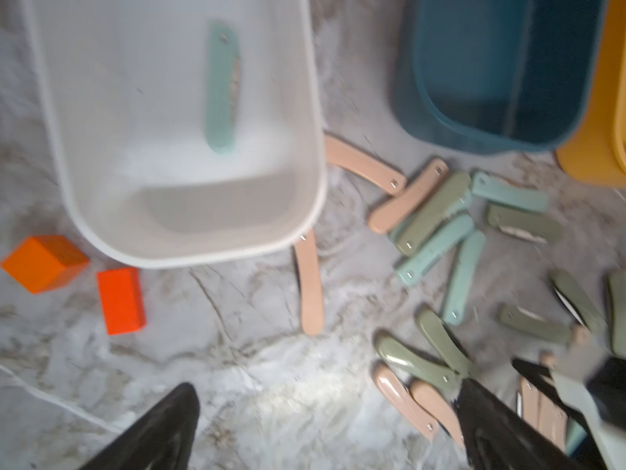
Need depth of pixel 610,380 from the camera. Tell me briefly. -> Roughly 0.143 meters from the viewpoint.
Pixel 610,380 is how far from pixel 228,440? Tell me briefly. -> About 0.296 meters, straight-line.
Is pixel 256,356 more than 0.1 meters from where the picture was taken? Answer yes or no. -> Yes.
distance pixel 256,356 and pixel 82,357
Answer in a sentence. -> It comes to 0.144 meters.
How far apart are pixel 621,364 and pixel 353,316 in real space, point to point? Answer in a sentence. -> They're about 0.186 meters apart.
